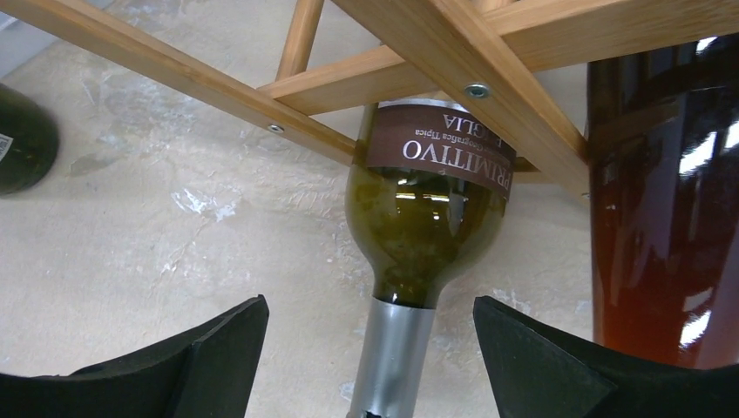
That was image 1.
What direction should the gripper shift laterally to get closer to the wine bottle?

left

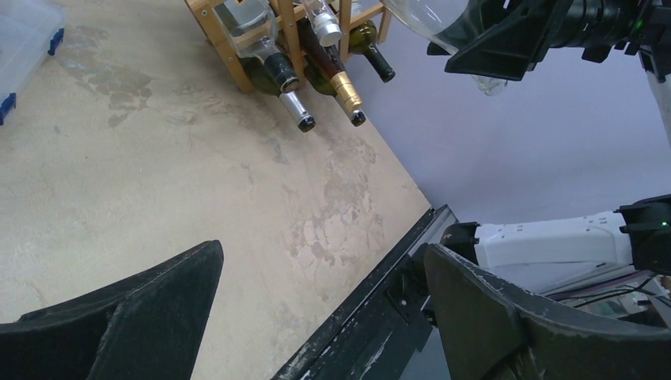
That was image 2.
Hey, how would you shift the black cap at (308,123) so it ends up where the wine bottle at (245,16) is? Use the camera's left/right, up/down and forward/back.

7.1 cm to the left / 11.5 cm up / 10.9 cm back

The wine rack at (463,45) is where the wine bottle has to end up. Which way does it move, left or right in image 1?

right

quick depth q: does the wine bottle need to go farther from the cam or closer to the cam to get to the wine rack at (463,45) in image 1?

closer

